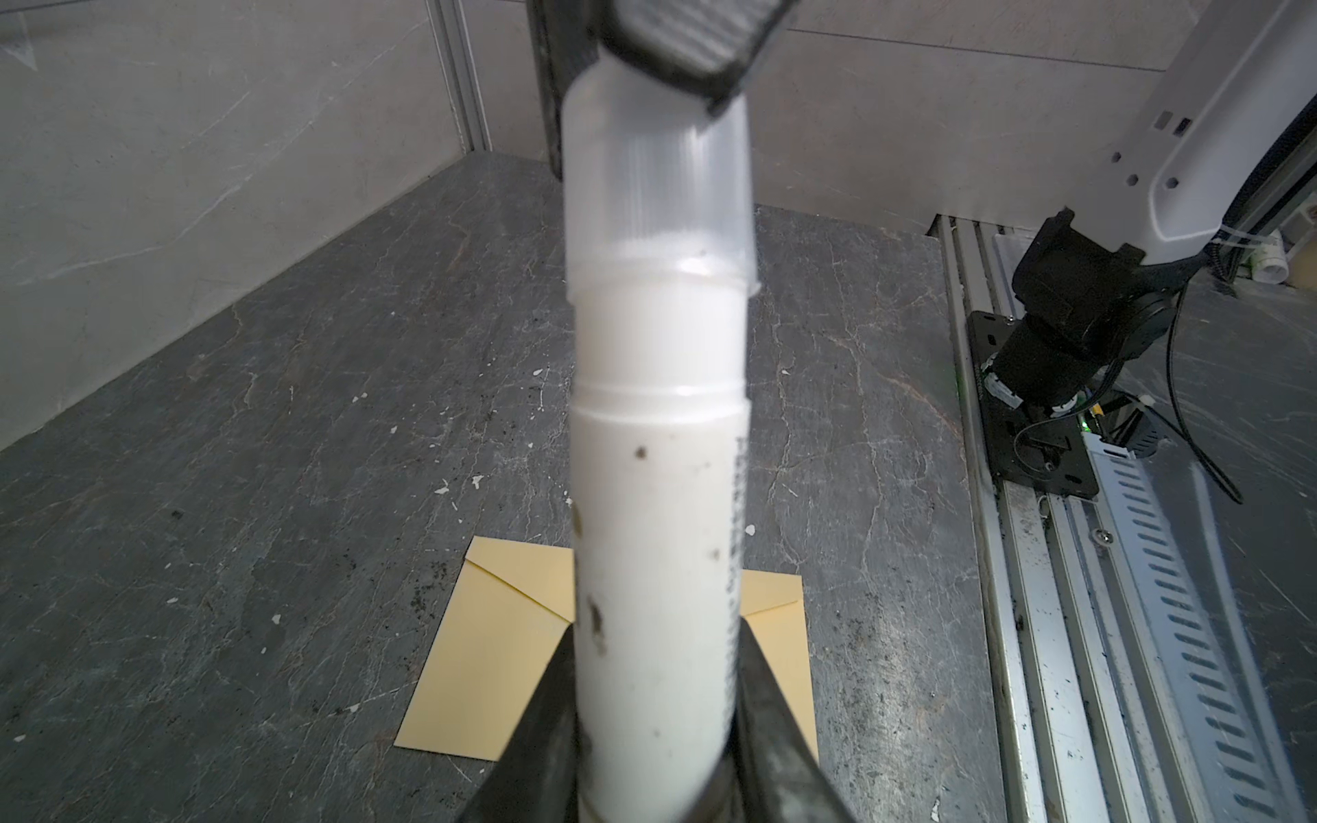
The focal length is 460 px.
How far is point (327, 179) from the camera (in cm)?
56.9
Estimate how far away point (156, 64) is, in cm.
40.6
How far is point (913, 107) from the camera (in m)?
0.563
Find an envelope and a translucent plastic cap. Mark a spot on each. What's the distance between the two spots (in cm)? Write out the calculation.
Envelope: at (509, 612), depth ~ 28.2 cm
Translucent plastic cap: at (656, 164), depth ~ 5.1 cm
Difference across the image ~ 17.6 cm
Depth difference = 28.2 - 5.1 = 23.1 cm
Distance = sqrt(difference across the image**2 + depth difference**2) = sqrt(17.6**2 + 23.1**2) = 29.0 cm
